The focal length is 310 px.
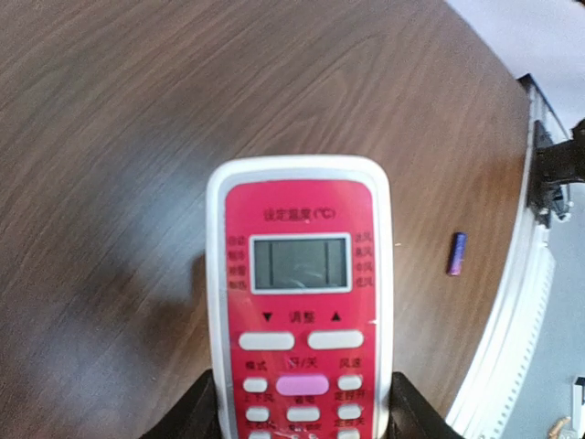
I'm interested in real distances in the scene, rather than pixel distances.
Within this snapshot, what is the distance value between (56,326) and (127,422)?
0.077 m

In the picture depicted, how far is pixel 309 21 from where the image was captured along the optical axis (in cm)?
25.4

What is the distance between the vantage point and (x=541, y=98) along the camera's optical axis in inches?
17.77

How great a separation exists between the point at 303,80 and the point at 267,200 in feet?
0.636

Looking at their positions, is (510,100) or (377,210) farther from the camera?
(510,100)

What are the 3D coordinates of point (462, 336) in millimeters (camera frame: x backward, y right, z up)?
(-263, 159, -106)

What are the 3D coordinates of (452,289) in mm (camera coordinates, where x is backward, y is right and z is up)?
(-265, 144, -57)

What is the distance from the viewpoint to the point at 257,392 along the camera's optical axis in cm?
7.9

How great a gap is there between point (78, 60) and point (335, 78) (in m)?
0.219

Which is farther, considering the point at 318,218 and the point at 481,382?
the point at 481,382

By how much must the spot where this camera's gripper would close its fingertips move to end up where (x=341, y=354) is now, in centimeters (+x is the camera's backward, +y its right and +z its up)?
(1.3, 1.0, 1.8)

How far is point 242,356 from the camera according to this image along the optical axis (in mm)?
80

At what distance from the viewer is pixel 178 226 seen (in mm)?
187

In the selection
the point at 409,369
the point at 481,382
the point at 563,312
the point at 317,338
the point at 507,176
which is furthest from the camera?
the point at 563,312

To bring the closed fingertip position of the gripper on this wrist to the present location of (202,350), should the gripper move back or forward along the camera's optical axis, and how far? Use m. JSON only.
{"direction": "forward", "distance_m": 0.087}

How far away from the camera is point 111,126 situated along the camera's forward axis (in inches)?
7.01

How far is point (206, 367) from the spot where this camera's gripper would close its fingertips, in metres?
0.112

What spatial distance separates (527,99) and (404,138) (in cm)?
37.6

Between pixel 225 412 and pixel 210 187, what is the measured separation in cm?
6.7

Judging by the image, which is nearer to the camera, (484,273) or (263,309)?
(263,309)

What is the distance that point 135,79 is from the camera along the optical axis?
188mm

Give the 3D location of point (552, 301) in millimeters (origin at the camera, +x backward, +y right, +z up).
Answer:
(-343, 374, -108)

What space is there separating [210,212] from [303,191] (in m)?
0.027

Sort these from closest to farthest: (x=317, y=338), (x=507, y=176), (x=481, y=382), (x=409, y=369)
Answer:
(x=317, y=338) < (x=409, y=369) < (x=481, y=382) < (x=507, y=176)

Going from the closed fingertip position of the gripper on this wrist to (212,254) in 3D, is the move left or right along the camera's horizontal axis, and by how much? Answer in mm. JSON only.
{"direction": "left", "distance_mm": 26}

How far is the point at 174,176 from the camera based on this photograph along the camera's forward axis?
19.1 centimetres

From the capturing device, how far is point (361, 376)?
8.0 cm
